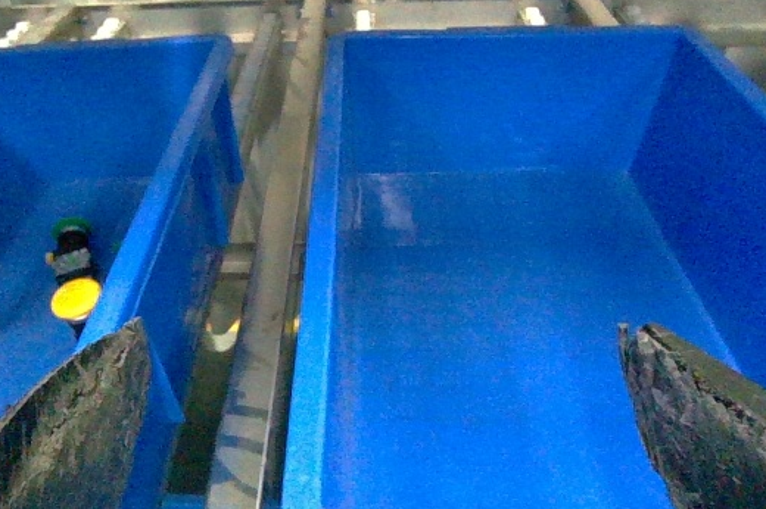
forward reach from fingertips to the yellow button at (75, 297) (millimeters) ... 302
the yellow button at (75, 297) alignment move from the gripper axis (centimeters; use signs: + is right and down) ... (-22, 23)
